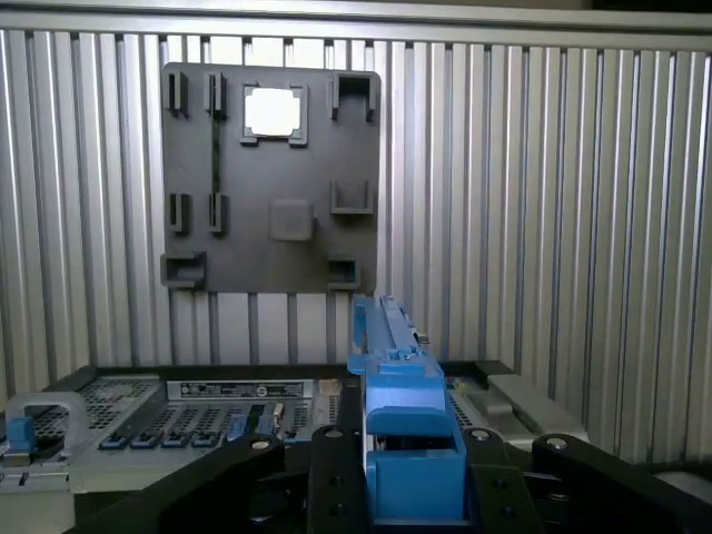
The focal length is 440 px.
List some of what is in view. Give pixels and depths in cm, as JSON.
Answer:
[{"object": "square chip", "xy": [273, 110], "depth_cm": 41.8}, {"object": "grey fixture plate", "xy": [266, 178], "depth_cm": 43.2}]

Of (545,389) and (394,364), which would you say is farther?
(545,389)

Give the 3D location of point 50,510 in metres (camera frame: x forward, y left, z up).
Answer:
(0.274, 0.192, -0.149)

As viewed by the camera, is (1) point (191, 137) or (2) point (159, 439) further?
(1) point (191, 137)

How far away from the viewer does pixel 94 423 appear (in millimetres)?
332

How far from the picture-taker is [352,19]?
444 mm

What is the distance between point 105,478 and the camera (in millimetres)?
272

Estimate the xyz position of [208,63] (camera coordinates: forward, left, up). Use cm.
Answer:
(42.6, 14.3, 20.4)

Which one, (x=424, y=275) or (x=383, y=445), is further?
(x=424, y=275)

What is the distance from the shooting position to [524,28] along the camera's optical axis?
46.1 centimetres

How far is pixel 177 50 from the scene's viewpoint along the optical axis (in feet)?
1.409

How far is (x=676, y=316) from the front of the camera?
48.1 cm

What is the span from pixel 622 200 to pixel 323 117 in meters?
0.330

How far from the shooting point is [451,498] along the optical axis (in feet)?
0.325

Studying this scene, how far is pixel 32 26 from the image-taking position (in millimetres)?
418

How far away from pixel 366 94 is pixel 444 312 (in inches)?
9.21

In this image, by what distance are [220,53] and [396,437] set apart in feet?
1.437

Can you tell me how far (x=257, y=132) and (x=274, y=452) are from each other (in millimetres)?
366
